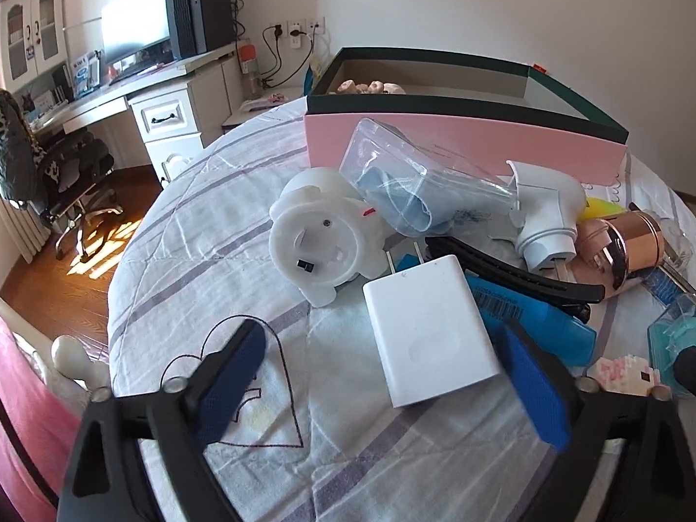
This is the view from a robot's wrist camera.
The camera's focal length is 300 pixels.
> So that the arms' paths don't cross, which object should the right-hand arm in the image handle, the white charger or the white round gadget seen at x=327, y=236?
the white charger
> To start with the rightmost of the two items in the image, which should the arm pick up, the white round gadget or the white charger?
the white charger
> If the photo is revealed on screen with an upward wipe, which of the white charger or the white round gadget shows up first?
the white charger
